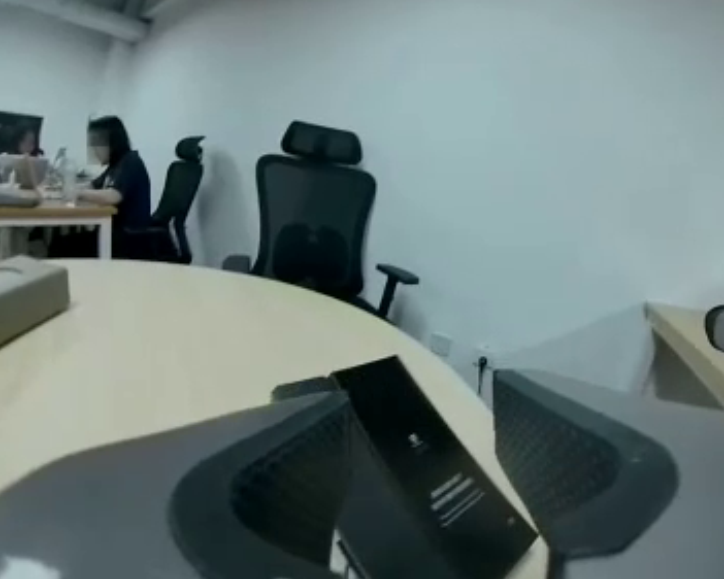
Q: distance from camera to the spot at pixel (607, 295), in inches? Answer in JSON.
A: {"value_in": 37.3}
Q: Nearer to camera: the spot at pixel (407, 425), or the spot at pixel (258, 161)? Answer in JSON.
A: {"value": "spot at pixel (407, 425)"}
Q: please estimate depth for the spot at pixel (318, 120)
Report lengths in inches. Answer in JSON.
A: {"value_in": 56.3}
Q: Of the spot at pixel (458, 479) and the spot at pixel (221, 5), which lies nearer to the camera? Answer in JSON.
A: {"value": "spot at pixel (458, 479)"}
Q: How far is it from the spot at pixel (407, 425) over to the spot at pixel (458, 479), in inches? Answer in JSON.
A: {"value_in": 2.1}
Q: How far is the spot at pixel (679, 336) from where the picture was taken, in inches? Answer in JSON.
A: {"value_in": 24.3}
